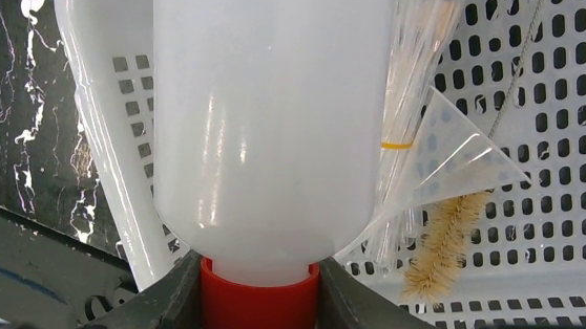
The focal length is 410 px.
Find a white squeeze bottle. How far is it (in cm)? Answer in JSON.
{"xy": [259, 101], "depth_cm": 8.1}
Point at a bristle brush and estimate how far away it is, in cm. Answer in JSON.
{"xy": [442, 241], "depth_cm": 23.9}
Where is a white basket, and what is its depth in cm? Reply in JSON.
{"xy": [543, 69], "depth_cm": 21.2}
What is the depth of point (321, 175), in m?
0.086
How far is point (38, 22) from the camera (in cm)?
30.0
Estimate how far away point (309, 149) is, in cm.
8.4
